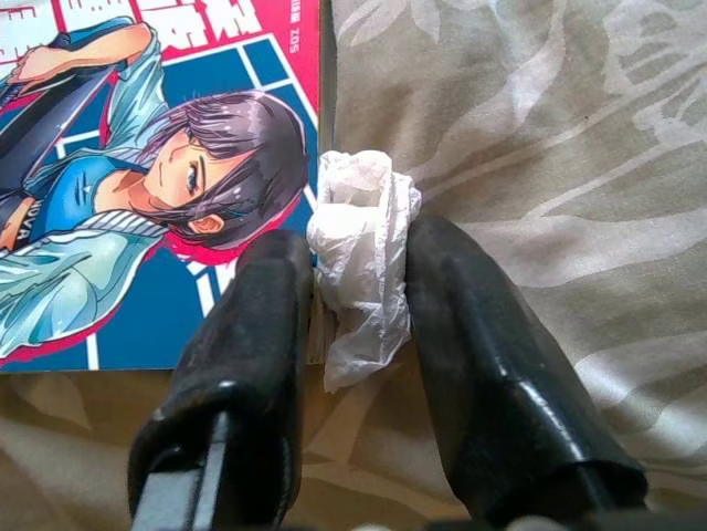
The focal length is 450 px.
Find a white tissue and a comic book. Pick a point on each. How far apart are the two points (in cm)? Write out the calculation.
White tissue: at (369, 204), depth ≈ 11.5 cm
Comic book: at (158, 118), depth ≈ 13.5 cm
Gap across the image ≈ 6.9 cm
Depth gap = 13.5 - 11.5 = 2.0 cm
Total distance = √(gap across the image² + depth gap²) = √(6.9² + 2.0²) = 7.2 cm
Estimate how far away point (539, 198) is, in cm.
10.9
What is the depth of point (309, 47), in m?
0.125
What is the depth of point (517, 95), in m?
0.115
